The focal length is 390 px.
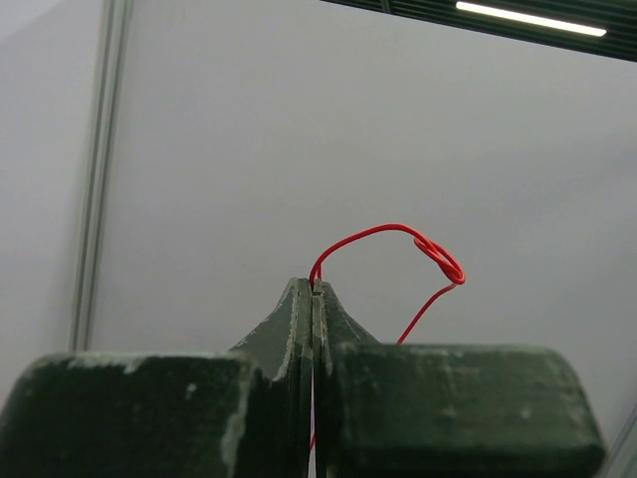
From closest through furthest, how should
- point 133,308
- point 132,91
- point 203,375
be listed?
point 203,375 → point 132,91 → point 133,308

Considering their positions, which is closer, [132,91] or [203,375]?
[203,375]

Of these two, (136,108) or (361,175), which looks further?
(136,108)

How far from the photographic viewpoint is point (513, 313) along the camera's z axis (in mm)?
640

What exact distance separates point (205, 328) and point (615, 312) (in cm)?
70.6

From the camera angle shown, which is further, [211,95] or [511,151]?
[211,95]

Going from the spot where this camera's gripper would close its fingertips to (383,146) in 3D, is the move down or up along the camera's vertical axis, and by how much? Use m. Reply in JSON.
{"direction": "up", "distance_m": 0.169}

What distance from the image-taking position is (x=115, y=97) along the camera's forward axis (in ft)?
2.313

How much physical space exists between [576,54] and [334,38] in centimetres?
35.3

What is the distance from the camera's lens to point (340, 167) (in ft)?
2.120

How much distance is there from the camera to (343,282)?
2.230 ft

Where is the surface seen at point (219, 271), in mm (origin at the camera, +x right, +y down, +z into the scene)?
(-187, 56, 731)

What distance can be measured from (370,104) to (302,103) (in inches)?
4.42

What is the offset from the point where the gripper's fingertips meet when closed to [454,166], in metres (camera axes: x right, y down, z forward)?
(0.215, -0.135, 0.463)

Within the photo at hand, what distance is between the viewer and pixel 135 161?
725 mm

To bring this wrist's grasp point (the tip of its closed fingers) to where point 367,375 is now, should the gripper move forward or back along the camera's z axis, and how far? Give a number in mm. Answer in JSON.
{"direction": "back", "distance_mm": 116}

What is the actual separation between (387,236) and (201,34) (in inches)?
18.16

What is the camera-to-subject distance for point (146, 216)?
0.744 meters

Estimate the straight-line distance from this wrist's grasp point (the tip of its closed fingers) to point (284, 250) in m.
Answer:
0.549

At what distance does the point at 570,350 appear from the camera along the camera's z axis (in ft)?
2.055

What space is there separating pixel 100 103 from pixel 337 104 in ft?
1.408

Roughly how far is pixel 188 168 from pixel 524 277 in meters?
0.601

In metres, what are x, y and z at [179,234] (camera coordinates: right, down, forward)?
(-0.264, -0.013, 0.735)

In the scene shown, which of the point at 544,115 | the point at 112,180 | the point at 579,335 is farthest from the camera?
the point at 112,180

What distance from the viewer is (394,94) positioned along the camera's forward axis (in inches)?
23.94

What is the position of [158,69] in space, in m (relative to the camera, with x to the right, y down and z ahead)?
(-0.282, -0.302, 0.680)

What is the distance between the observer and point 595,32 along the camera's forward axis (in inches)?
90.24
